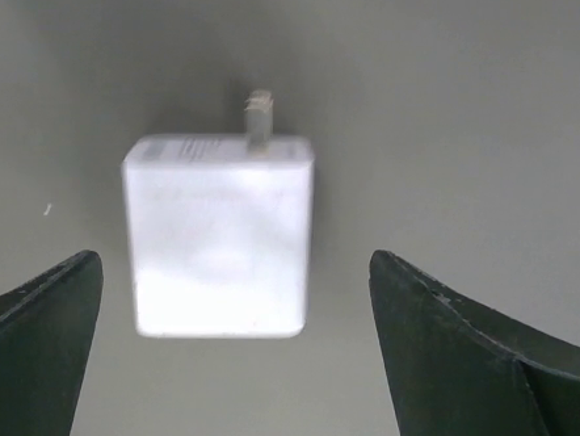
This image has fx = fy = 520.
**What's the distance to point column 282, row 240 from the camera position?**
151 millimeters

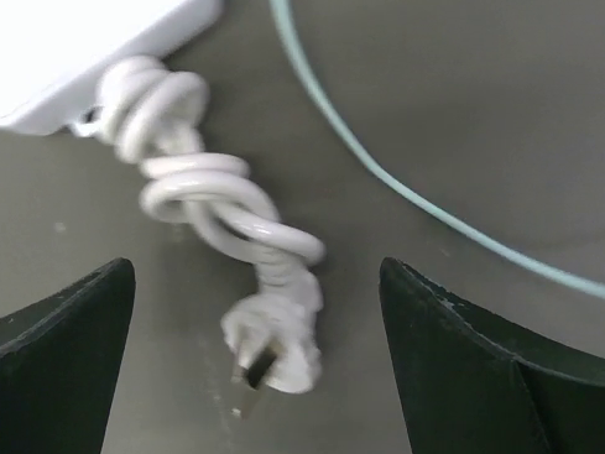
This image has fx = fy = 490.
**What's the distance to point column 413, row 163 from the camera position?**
163 millimeters

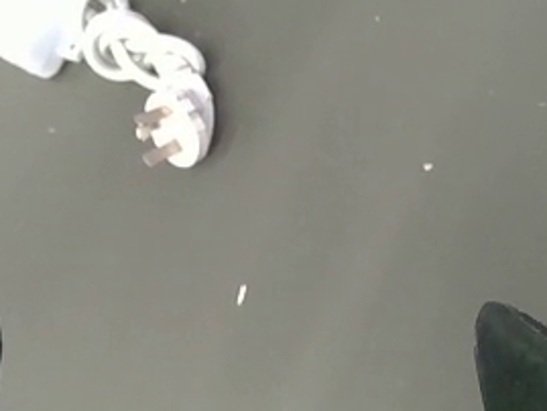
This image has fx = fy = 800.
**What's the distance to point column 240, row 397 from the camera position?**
313 millimeters

